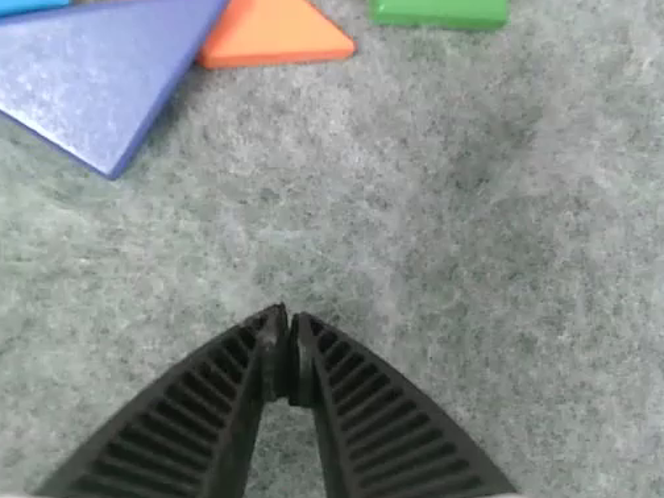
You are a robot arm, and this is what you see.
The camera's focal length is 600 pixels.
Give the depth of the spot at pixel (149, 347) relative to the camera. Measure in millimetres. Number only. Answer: 128
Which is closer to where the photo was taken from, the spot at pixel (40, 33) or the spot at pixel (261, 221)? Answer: spot at pixel (40, 33)
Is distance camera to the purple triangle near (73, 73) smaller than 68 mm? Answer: no
